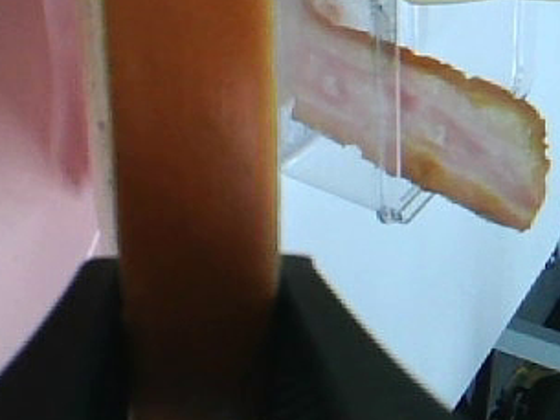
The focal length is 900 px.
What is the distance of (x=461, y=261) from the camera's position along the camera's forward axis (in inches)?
21.64

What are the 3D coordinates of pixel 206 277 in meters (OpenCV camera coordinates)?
(-0.008, 0.007, 0.101)

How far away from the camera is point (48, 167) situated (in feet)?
0.74

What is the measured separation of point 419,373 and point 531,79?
1.716 ft

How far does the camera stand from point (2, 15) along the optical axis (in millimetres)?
200

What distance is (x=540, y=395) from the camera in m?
2.86

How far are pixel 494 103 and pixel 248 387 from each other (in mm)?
176

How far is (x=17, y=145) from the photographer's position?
215 millimetres

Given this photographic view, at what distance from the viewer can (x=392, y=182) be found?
302 millimetres

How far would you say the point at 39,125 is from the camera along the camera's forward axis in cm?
22.0

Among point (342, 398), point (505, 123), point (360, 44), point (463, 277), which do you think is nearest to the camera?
point (342, 398)

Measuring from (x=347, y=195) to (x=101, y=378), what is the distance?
22.7 centimetres

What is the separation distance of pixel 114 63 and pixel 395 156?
8.27 inches

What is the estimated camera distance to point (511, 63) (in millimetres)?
545

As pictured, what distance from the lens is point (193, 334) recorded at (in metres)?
0.10

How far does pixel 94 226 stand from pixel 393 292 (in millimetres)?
245

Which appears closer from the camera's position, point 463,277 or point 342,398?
point 342,398

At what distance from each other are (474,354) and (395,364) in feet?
1.74

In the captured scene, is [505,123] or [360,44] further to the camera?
[360,44]

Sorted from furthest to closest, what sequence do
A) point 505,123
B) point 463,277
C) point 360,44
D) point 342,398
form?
point 463,277, point 360,44, point 505,123, point 342,398

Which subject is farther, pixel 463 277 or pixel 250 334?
pixel 463 277

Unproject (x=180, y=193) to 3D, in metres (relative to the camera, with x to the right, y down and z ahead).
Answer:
(-0.010, -0.002, 0.096)

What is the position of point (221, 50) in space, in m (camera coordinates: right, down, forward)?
(-0.006, -0.017, 0.093)
